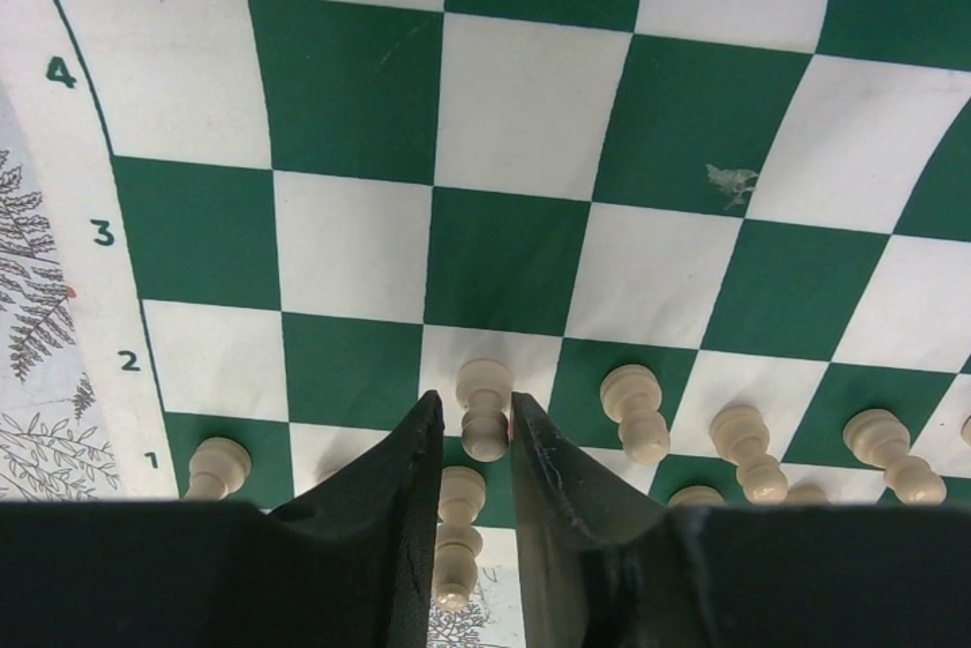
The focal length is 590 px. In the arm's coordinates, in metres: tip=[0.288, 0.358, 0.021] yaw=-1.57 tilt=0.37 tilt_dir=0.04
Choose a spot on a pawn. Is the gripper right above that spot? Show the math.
Pawn: at (629, 390)
Going straight down, the gripper lands at: (478, 402)
Offset right in the image ≈ 0.039 m
Offset up in the image ≈ 0.000 m
Image right, in the arm's axes = (cos(yaw), sin(yaw)) = (cos(-1.57), sin(-1.57)) = (0.001, -1.000)
Image up, in the arm's axes = (-sin(yaw), cos(yaw)) = (1.000, 0.001)
Move = offset right × image right + offset up × image up = 0.039 × (0.001, -1.000) + 0.000 × (1.000, 0.001) = (0.000, -0.039) m
Goal = tip + move = (0.288, 0.358) + (0.000, -0.039) = (0.288, 0.319) m
Distance to move = √(0.000² + (-0.039)²) = 0.039 m
Lined up (within 0.02 m)? 0.039 ≥ 0.02, so no
